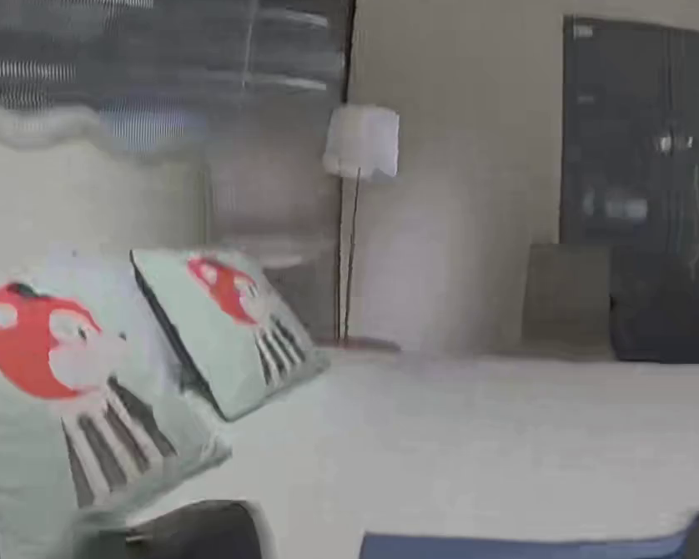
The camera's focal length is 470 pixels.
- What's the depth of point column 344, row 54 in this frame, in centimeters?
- 293.8 centimeters
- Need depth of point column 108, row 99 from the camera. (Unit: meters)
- 1.185 meters
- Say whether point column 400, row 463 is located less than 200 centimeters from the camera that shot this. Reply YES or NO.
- YES
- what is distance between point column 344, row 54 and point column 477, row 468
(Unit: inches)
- 113.5 inches
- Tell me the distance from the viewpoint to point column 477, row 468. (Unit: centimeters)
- 67.5 centimeters
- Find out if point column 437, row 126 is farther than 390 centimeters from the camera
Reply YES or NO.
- NO
